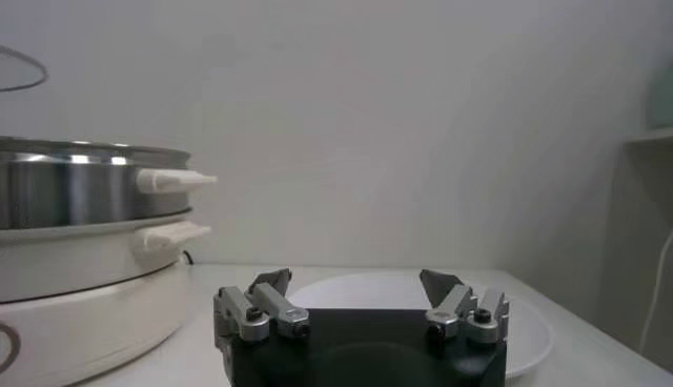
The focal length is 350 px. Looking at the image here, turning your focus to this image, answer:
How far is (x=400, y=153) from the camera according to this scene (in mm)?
739

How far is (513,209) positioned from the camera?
754mm

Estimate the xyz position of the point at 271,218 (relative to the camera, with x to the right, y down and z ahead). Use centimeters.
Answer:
(-14.9, 5.0, 75.0)

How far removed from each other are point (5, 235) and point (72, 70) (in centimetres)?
62.6

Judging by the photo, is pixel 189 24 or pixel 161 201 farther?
pixel 189 24

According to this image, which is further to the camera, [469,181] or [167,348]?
[469,181]

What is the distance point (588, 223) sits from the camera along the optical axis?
2.489 ft

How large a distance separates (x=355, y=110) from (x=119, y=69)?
507 millimetres

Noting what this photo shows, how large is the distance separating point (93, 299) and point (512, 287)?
638 mm

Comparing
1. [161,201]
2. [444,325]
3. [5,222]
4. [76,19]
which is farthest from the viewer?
[76,19]

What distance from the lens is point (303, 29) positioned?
0.713 meters

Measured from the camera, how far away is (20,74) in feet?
2.387

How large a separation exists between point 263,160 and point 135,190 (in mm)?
414

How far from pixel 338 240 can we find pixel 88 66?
644 mm

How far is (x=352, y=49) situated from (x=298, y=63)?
0.118 m

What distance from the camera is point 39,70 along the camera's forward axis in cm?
72.7

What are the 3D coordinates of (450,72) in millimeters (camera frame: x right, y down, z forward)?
(232, -259, 724)

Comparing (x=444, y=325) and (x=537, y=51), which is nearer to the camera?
(x=444, y=325)

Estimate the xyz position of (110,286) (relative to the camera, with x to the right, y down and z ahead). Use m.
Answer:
(-0.214, 0.085, 0.319)

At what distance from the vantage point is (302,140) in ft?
2.408

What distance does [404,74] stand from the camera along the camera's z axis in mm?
723

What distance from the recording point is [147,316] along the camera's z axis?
1.151 feet

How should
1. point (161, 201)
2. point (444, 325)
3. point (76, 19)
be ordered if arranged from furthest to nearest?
point (76, 19), point (161, 201), point (444, 325)
